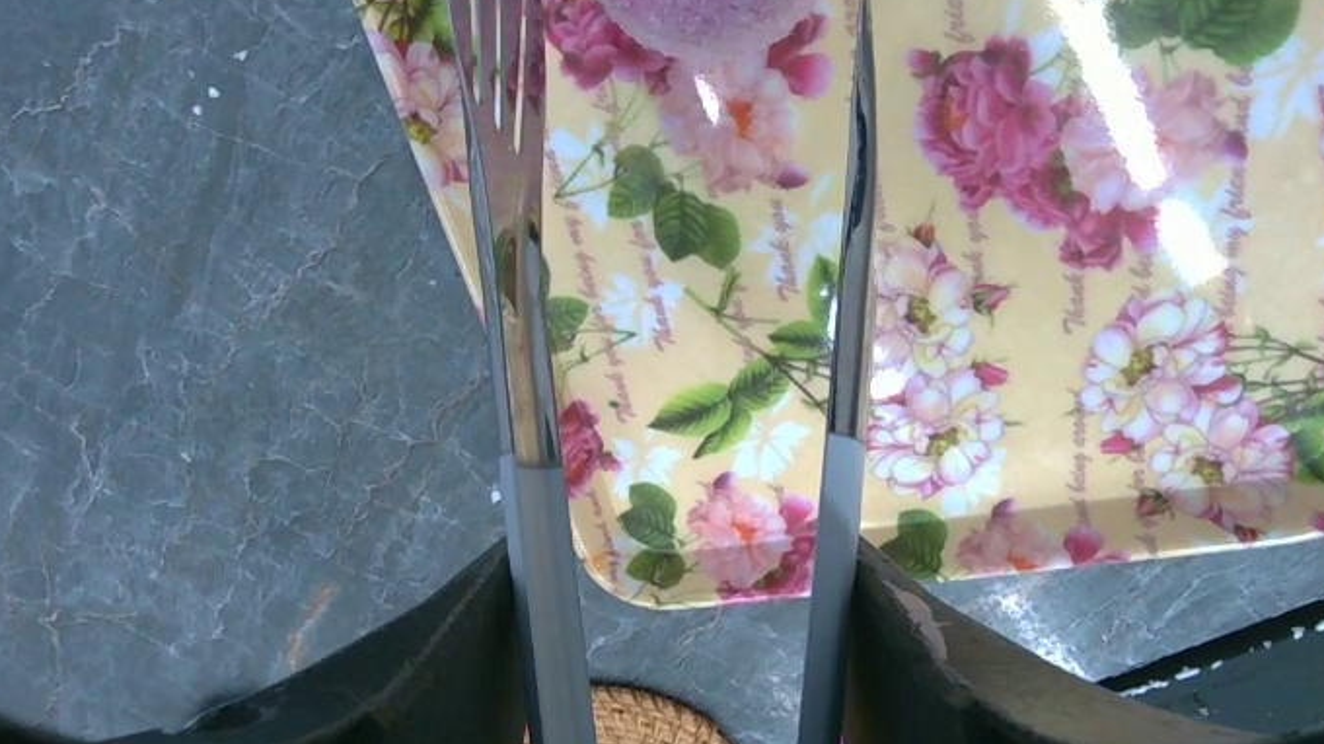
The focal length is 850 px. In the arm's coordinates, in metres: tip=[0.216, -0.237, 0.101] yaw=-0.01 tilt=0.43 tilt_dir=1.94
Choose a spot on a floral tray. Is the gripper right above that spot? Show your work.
Floral tray: pixel (1175, 143)
Spot straight below the gripper: (737, 363)
Error right in the picture ≈ 0.094 m
Error up in the picture ≈ 0.059 m
Picture right, in the arm's axes = (cos(yaw), sin(yaw)) = (cos(-0.01), sin(-0.01)) = (1.000, -0.010)
Picture up, in the arm's axes = (-sin(yaw), cos(yaw)) = (0.010, 1.000)
Move = error right × picture right + error up × picture up = 0.094 × (1.000, -0.010) + 0.059 × (0.010, 1.000) = (0.095, 0.058) m
Target = tip + move = (0.216, -0.237) + (0.095, 0.058) = (0.311, -0.179) m
Distance to move = √(0.095² + 0.058²) = 0.111 m
Lined up (within 0.02 m)? 0.111 ≥ 0.02, so no
